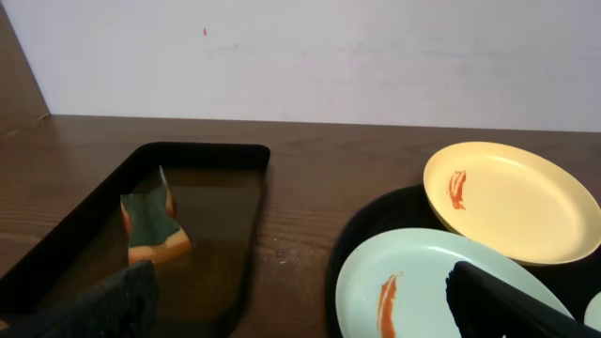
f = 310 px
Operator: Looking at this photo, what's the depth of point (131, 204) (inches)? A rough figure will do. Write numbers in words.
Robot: thirteen inches
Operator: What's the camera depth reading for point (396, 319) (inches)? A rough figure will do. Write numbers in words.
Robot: ten inches
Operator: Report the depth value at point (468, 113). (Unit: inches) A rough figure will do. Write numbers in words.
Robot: twenty-three inches
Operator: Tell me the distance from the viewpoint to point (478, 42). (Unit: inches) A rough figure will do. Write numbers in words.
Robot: twenty inches
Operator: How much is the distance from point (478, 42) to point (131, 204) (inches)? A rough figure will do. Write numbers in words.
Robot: twenty-three inches
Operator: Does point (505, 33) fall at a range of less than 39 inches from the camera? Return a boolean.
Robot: true
